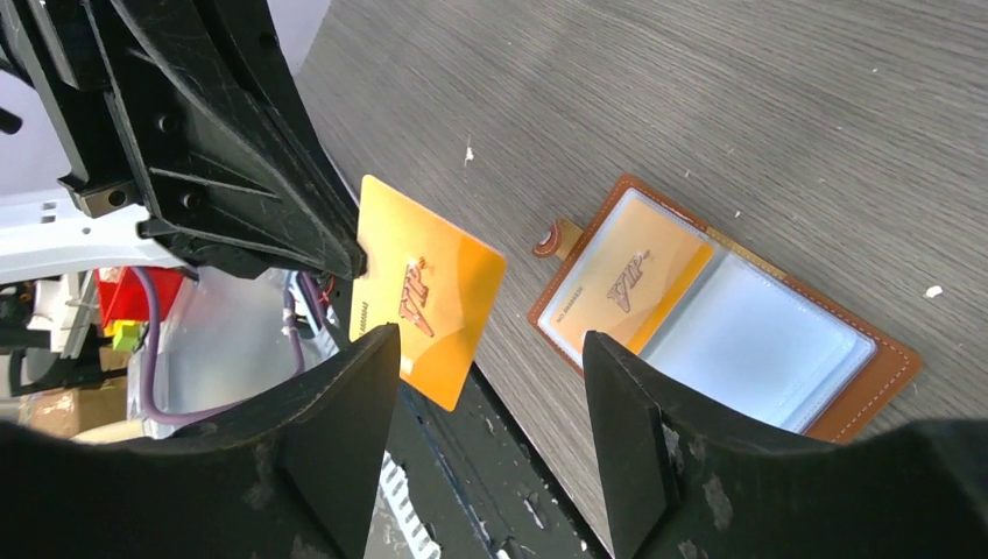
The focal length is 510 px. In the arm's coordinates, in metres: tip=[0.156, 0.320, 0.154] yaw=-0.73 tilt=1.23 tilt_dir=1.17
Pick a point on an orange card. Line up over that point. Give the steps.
Orange card: at (623, 285)
Spot straight below the gripper: (675, 361)
Offset right in the image ≈ -0.020 m
Offset up in the image ≈ 0.039 m
Image right, in the arm's axes = (cos(yaw), sin(yaw)) = (cos(-0.73), sin(-0.73)) = (0.745, -0.667)
Image up, in the arm's axes = (-sin(yaw), cos(yaw)) = (0.667, 0.745)
Move = offset right * image right + offset up * image up = -0.020 * (0.745, -0.667) + 0.039 * (0.667, 0.745) = (0.011, 0.042) m
New position = tip + move = (0.156, 0.320) + (0.011, 0.042) = (0.167, 0.362) m
Length of the move = sqrt(0.011^2 + 0.042^2) = 0.043 m
Lined up already (within 0.02 m)? 0.043 >= 0.02, so no
